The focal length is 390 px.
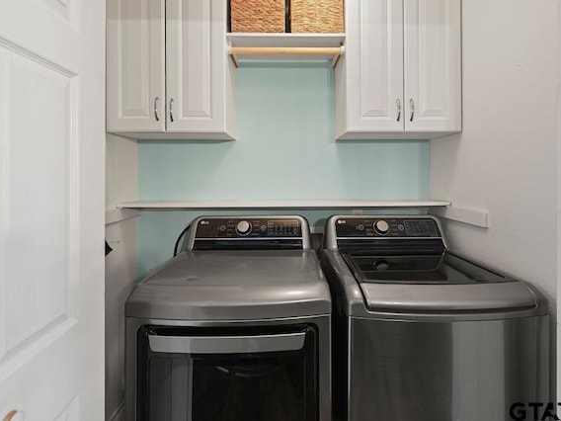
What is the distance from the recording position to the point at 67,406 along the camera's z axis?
0.79 m

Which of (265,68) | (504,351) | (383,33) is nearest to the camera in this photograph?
(504,351)

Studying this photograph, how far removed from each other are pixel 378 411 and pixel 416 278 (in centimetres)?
47

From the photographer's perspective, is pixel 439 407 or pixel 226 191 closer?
pixel 439 407

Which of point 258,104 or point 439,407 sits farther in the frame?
point 258,104

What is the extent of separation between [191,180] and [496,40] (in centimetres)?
154

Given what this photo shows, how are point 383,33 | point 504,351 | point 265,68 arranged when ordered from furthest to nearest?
1. point 265,68
2. point 383,33
3. point 504,351

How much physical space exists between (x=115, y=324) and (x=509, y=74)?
1.96 metres

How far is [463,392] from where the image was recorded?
3.74ft

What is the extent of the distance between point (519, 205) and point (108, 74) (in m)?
1.75

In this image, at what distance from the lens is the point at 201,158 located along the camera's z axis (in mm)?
2095

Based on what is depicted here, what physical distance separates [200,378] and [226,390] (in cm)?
9

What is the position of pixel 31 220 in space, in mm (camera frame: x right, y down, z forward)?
(-432, 18, 682)

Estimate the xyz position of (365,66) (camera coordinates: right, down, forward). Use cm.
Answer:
(38, -64, 170)

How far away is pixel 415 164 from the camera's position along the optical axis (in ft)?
6.91

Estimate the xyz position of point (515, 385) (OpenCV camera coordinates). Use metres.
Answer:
(0.71, 0.53, 1.14)

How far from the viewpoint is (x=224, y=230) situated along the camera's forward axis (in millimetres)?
1859

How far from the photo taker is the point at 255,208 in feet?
6.03

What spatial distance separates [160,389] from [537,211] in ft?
4.36

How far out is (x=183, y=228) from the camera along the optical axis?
212cm

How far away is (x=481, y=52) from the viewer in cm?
155

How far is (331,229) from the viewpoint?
6.07ft

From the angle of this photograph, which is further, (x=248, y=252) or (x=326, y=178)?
(x=326, y=178)
